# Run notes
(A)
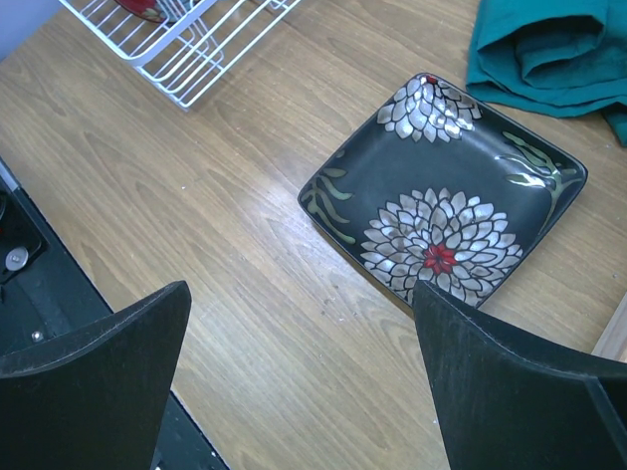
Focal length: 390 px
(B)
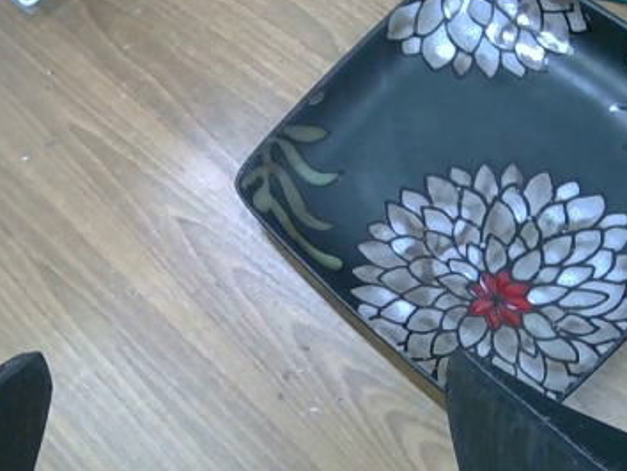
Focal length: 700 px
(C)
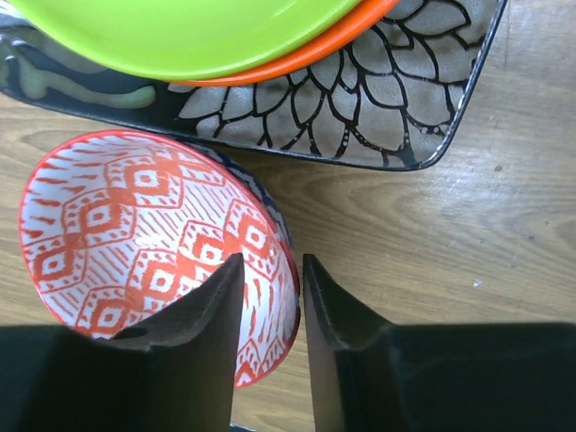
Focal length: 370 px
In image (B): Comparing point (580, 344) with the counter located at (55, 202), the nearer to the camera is point (580, 344).
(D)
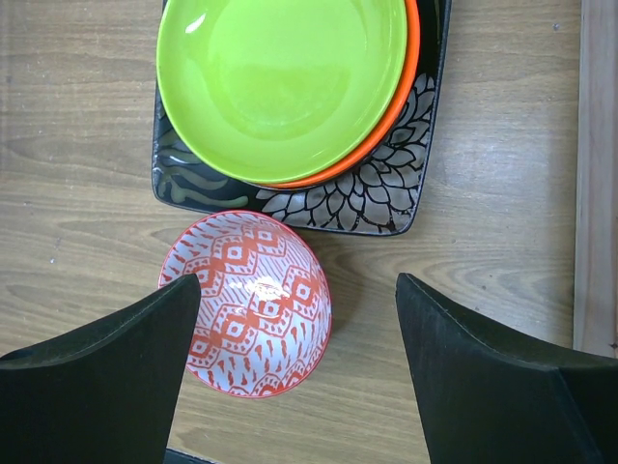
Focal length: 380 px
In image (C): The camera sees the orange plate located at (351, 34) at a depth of 0.090 m.
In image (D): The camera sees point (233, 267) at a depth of 0.279 m.
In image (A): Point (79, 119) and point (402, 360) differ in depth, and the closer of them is point (402, 360).
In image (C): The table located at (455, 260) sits 0.169 m from the camera.
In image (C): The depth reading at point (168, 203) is 0.178 m.
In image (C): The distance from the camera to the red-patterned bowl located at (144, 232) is 0.185 m.
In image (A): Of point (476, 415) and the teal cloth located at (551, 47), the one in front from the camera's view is point (476, 415).
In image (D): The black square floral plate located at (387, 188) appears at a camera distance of 0.241 m.
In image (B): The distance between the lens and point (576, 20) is 0.361 m.
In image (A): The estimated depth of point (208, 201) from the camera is 0.432 m.
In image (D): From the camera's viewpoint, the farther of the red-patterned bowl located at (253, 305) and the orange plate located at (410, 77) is the red-patterned bowl.
